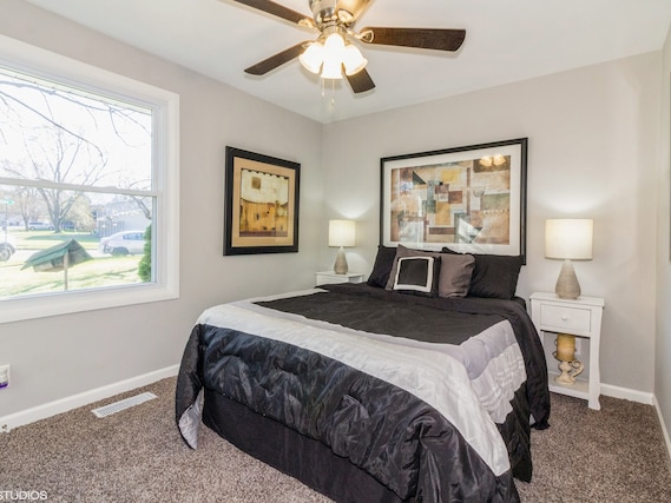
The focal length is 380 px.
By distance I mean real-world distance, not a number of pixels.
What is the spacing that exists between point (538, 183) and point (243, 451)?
9.45 ft

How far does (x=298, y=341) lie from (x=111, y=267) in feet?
5.94

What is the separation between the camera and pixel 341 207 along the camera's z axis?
4337 mm

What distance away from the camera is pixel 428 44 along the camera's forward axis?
6.17ft

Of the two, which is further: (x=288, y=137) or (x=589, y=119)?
(x=288, y=137)

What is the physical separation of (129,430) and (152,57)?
2601 millimetres

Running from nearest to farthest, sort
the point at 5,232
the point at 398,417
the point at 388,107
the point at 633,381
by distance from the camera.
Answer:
the point at 398,417, the point at 5,232, the point at 633,381, the point at 388,107

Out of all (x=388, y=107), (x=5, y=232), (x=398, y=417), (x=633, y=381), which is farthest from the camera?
(x=388, y=107)

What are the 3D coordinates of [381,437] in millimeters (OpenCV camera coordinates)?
(170, 692, 1428)

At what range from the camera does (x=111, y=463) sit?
1.92m

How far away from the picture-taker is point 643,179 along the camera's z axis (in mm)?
2719

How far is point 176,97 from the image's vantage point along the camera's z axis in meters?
3.02

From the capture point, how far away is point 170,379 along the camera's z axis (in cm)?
303

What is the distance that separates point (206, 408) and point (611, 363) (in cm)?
287

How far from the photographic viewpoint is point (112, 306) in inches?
107

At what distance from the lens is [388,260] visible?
3404 mm

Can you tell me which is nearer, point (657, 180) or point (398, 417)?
point (398, 417)

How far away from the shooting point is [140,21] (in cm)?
244

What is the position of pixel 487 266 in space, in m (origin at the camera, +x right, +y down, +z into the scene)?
(1.17, 0.12, 2.98)

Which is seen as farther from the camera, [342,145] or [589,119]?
[342,145]

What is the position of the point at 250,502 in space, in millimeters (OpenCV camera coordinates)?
(-369, 1089, 1659)

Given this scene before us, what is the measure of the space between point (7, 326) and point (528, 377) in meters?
3.07

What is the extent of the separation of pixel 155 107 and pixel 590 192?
3.39m
